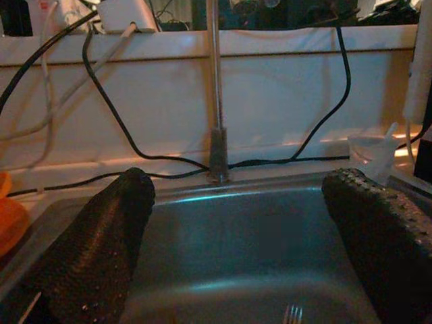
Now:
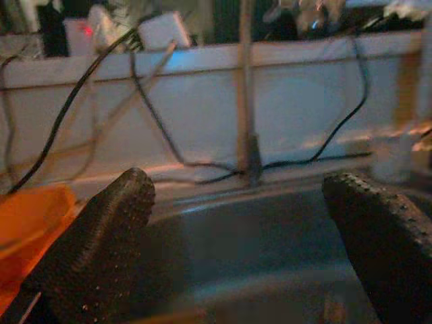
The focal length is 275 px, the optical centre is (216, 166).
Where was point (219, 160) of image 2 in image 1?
[184, 156]
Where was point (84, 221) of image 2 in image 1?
on the gripper
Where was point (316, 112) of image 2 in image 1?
[295, 108]
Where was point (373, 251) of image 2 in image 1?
on the gripper
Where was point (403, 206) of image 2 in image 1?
on the gripper
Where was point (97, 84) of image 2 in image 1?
[51, 67]
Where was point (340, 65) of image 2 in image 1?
[322, 58]
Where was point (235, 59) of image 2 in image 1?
[203, 47]
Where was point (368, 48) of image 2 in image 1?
[354, 41]
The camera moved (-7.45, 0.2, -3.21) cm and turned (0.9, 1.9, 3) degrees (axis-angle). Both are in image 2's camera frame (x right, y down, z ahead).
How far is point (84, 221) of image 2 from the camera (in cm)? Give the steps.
Same point in image 1: it moves with the camera, so can't triangulate
Estimated depth: about 7.0 cm
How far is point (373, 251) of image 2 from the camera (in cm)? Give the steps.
Same point in image 1: it moves with the camera, so can't triangulate
Estimated depth: about 7.4 cm
